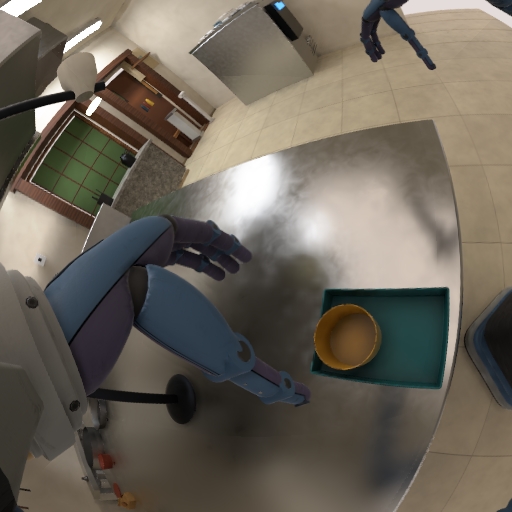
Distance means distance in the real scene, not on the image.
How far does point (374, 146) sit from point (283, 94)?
3.284m

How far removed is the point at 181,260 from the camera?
197mm

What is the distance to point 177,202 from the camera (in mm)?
1285

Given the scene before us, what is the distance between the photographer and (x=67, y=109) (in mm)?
2266

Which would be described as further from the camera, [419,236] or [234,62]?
[234,62]

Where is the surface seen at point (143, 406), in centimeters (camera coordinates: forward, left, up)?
(78.3, 49.9, -66.7)

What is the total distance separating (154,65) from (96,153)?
7.920 feet

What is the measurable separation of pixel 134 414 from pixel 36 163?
13.044 ft

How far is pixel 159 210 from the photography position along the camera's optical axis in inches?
56.91

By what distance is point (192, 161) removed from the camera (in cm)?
404.2

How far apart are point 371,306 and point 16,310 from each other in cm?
50.7

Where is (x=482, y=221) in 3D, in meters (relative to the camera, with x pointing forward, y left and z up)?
(0.903, -1.377, 0.210)

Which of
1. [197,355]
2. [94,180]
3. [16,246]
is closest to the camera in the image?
[197,355]

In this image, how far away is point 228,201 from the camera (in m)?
0.927

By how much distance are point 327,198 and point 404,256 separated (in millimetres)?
278

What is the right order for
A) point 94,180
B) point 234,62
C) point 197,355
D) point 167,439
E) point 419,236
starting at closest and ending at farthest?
point 197,355
point 419,236
point 167,439
point 234,62
point 94,180

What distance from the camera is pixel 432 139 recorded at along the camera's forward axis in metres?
0.450

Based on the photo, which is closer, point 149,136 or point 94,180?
point 94,180

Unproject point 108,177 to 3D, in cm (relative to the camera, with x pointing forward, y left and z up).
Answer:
(333.8, 261.6, 139.2)

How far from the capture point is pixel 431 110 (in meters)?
1.328

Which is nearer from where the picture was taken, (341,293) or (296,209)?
(341,293)

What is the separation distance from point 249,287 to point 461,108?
2.316 meters

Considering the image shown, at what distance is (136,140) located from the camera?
335.4 cm
